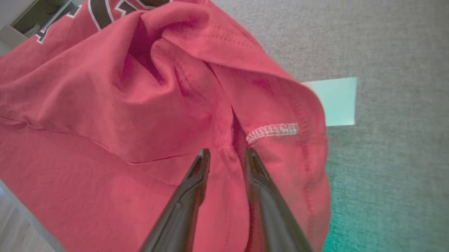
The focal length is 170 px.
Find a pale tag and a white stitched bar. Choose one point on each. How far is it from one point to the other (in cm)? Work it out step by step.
Pale tag: at (333, 102), depth ~ 11.0 cm
White stitched bar: at (271, 132), depth ~ 10.2 cm
Gap in the image plane ~ 4.6 cm
Depth gap = 11.0 - 10.2 = 0.8 cm
Total distance = sqrt(gap in the image plane**2 + depth gap**2) = sqrt(4.6**2 + 0.8**2) = 4.7 cm
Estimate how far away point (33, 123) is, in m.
0.15
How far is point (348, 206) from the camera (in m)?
0.09
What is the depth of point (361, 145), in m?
0.10
